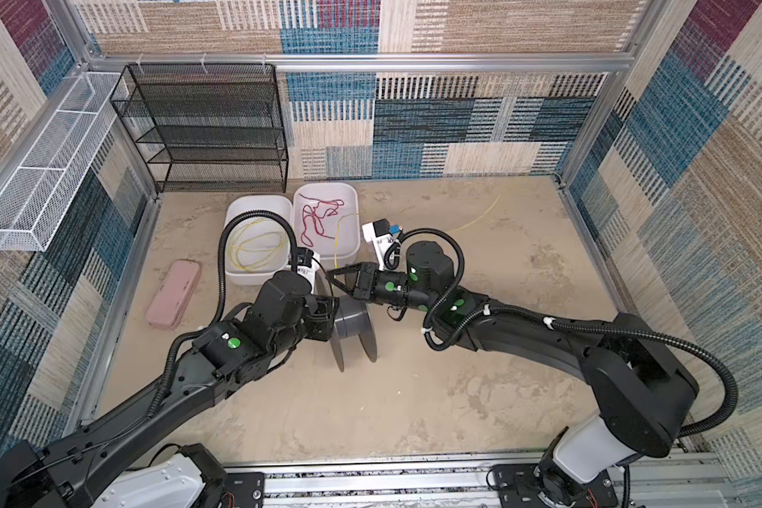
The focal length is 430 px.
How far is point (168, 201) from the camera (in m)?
1.19
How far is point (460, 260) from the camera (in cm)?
69.0
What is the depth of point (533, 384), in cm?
86.9
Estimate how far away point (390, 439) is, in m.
0.80
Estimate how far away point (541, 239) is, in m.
1.11
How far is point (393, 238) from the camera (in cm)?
76.2
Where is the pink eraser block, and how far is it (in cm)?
(168, 305), 95.5 cm
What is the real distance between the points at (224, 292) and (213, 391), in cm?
15.8
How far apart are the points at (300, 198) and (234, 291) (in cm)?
28.8
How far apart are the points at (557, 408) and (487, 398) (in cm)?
13.4
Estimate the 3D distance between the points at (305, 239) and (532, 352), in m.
0.65
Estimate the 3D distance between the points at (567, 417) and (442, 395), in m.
0.24
